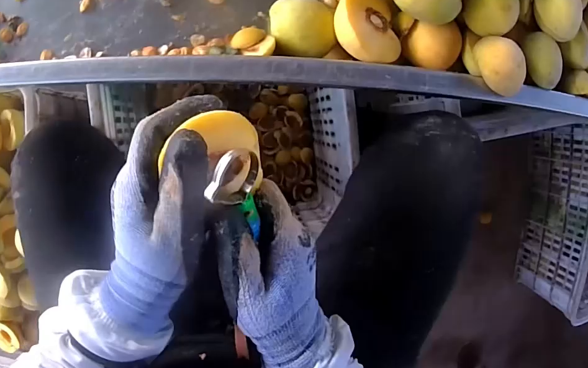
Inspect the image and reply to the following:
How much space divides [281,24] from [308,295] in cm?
23.1

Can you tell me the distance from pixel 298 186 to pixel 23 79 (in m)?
0.546

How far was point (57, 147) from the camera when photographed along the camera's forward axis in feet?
1.234

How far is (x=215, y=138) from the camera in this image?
213 mm

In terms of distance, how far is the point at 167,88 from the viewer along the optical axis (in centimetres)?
70.1

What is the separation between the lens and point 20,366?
0.725 feet

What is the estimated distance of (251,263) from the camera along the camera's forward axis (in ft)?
0.738

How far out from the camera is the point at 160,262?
8.20 inches

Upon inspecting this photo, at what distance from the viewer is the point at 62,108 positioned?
55.9cm

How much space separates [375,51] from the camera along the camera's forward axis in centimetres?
32.2

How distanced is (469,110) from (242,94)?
530mm

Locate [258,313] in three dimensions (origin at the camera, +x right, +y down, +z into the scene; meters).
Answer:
(-0.019, 0.083, 0.238)

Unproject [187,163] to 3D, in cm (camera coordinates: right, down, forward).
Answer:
(-5.7, -1.1, 19.8)

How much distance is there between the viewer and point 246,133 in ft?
0.720

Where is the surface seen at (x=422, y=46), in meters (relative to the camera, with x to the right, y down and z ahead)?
(0.132, -0.125, 0.339)
